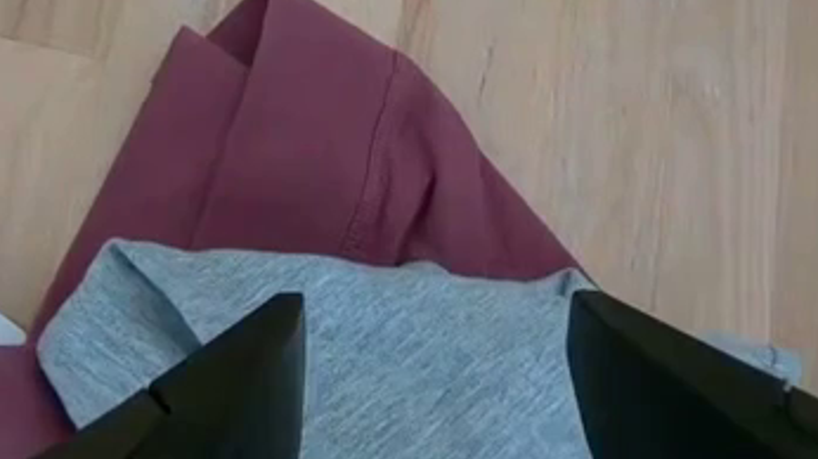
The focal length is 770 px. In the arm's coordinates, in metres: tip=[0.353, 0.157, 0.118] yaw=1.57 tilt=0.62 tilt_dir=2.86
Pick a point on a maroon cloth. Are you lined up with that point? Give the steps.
Maroon cloth: at (313, 143)
Going straight down, the gripper lands at: (349, 340)
Error right in the picture ≈ -0.005 m
Error up in the picture ≈ 0.057 m
Picture right, in the arm's axes = (cos(yaw), sin(yaw)) = (cos(1.57), sin(1.57)) = (0.001, 1.000)
Picture up, in the arm's axes = (-sin(yaw), cos(yaw)) = (-1.000, 0.001)
Move = error right × picture right + error up × picture up = -0.005 × (0.001, 1.000) + 0.057 × (-1.000, 0.001) = (-0.057, -0.005) m
Goal = tip + move = (0.353, 0.157) + (-0.057, -0.005) = (0.296, 0.152) m
Length of the move = √((-0.057)² + (-0.005)²) = 0.057 m
Lined up (within 0.02 m)? 0.057 ≥ 0.02, so no
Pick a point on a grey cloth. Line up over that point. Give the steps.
Grey cloth: at (405, 424)
Going straight down, the gripper lands at: (349, 340)
Error right in the picture ≈ 0.011 m
Error up in the picture ≈ -0.018 m
Picture right, in the arm's axes = (cos(yaw), sin(yaw)) = (cos(1.57), sin(1.57)) = (0.001, 1.000)
Picture up, in the arm's axes = (-sin(yaw), cos(yaw)) = (-1.000, 0.001)
Move = error right × picture right + error up × picture up = 0.011 × (0.001, 1.000) + (-0.018) × (-1.000, 0.001) = (0.018, 0.011) m
Goal = tip + move = (0.353, 0.157) + (0.018, 0.011) = (0.371, 0.168) m
Length of the move = √(0.018² + 0.011²) = 0.021 m
Lined up before the move (within 0.02 m)? 0.021 ≥ 0.02, so no
